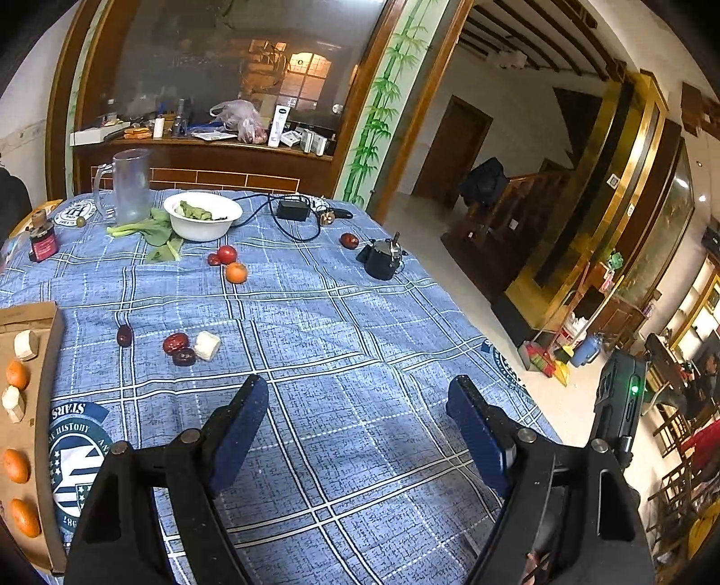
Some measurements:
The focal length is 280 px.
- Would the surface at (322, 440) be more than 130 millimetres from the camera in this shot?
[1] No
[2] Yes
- 2
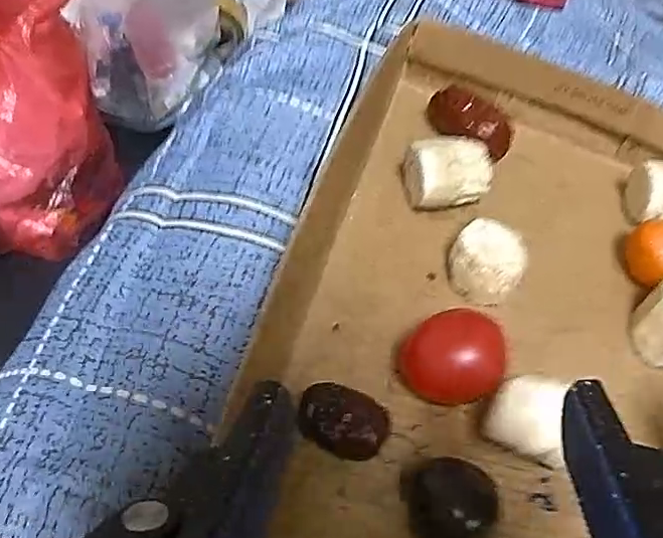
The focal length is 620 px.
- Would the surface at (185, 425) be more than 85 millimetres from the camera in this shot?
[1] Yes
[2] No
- 1
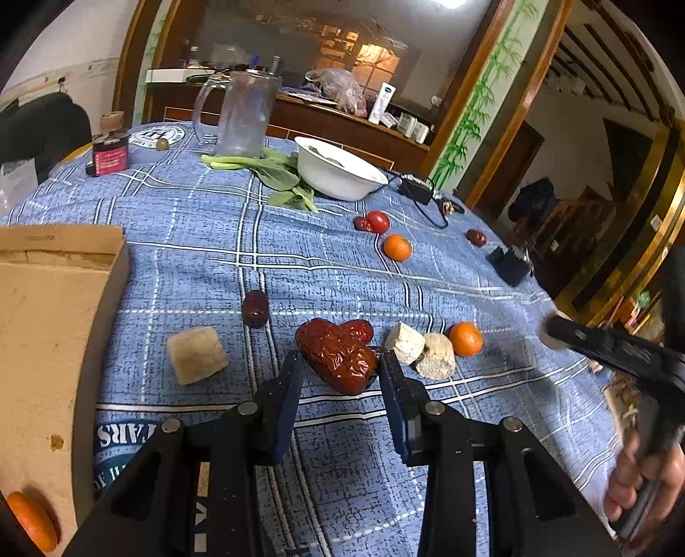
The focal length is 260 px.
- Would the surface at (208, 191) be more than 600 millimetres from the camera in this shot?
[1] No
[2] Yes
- 1
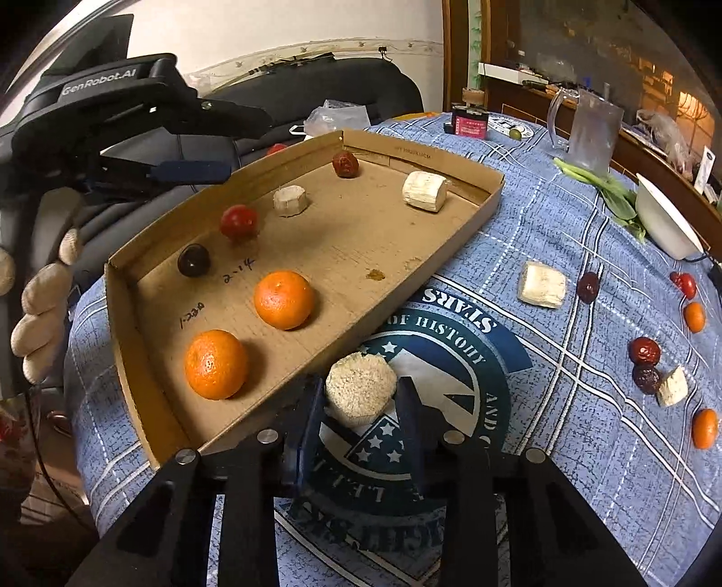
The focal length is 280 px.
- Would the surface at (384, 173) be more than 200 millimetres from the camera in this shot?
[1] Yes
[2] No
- 1
